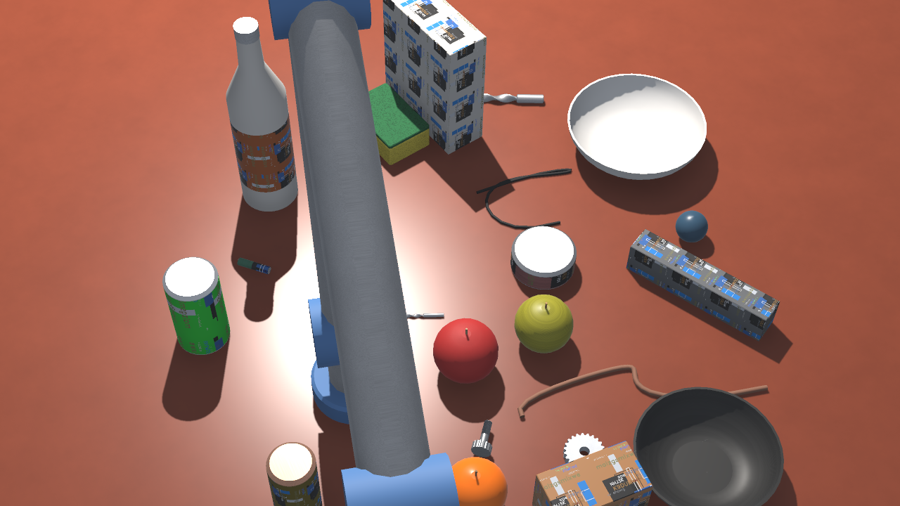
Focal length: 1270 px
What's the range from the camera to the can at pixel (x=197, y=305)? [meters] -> 1.50 metres
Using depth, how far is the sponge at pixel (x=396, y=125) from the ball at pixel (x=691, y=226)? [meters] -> 0.43 metres
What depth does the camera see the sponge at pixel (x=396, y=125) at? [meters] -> 1.78 metres
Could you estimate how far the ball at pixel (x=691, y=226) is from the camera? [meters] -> 1.68 metres
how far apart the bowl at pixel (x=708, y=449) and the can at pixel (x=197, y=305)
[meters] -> 0.63 metres
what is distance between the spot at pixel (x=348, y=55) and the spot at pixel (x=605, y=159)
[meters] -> 0.76 metres
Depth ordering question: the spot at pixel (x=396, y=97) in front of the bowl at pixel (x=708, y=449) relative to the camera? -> No
